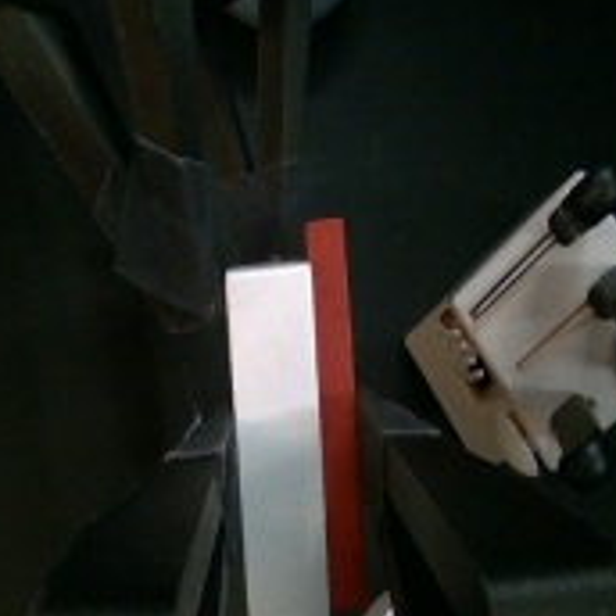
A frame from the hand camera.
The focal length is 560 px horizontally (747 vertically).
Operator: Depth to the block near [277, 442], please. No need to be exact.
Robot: 5 inches
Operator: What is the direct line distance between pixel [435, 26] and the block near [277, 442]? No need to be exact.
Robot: 16 inches
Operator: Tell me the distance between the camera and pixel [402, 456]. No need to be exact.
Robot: 4 inches
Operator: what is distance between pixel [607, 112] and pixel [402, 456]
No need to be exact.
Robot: 17 inches
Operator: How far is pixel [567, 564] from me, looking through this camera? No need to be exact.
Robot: 3 inches
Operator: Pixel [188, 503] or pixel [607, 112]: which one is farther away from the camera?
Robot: Pixel [607, 112]
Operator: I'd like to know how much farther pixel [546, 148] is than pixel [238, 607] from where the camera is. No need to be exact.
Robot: 5 inches
